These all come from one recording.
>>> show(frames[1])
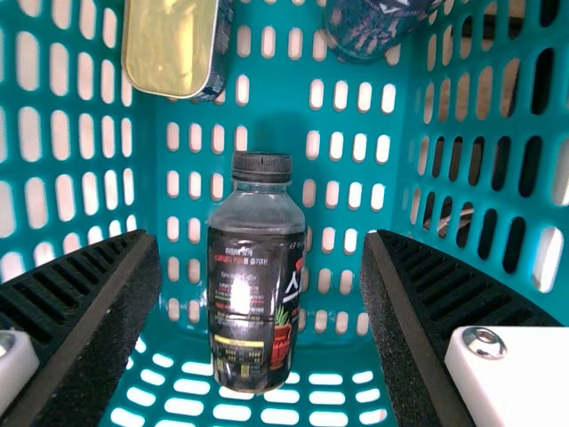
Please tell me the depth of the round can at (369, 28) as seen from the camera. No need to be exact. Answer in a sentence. The z-distance from the camera to the round can at (369, 28) is 175 mm.
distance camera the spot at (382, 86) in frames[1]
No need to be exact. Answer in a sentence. From where the picture was taken, the spot at (382, 86) in frames[1] is about 257 mm away.
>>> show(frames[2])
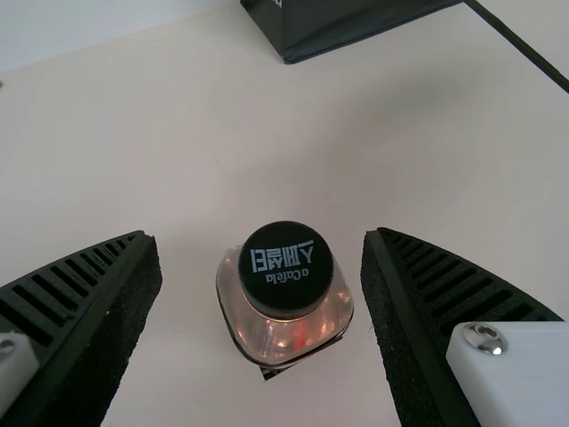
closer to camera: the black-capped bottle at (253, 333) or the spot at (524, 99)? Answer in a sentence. Looking at the black-capped bottle at (253, 333) and the spot at (524, 99), the camera sits closer to the black-capped bottle at (253, 333).
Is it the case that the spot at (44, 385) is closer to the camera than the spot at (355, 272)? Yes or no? yes
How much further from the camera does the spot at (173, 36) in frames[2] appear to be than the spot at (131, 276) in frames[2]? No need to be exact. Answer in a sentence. From the viewpoint, the spot at (173, 36) in frames[2] is farther than the spot at (131, 276) in frames[2] by approximately 340 mm.
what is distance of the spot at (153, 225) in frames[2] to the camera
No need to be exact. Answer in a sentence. The distance between the lens and the spot at (153, 225) in frames[2] is 324 mm.
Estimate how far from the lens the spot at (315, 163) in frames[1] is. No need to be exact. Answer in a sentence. Seen from the camera, the spot at (315, 163) in frames[1] lies at a depth of 270 mm.
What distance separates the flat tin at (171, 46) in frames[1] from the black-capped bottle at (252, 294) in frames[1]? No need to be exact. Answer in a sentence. Taking depth into account, the flat tin at (171, 46) in frames[1] and the black-capped bottle at (252, 294) in frames[1] are 160 mm apart.
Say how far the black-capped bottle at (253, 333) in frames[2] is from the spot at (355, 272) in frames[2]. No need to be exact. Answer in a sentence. The segment joining the black-capped bottle at (253, 333) in frames[2] and the spot at (355, 272) in frames[2] has a length of 169 mm.
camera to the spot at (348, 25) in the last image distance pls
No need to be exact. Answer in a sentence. Seen from the camera, the spot at (348, 25) in the last image lies at a depth of 418 mm.
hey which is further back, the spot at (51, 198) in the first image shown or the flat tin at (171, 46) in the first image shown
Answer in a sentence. Between the spot at (51, 198) in the first image shown and the flat tin at (171, 46) in the first image shown, the one lying at greater depth is the flat tin at (171, 46) in the first image shown.
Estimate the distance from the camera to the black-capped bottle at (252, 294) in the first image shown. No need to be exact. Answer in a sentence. The distance between the lens and the black-capped bottle at (252, 294) in the first image shown is 217 mm.
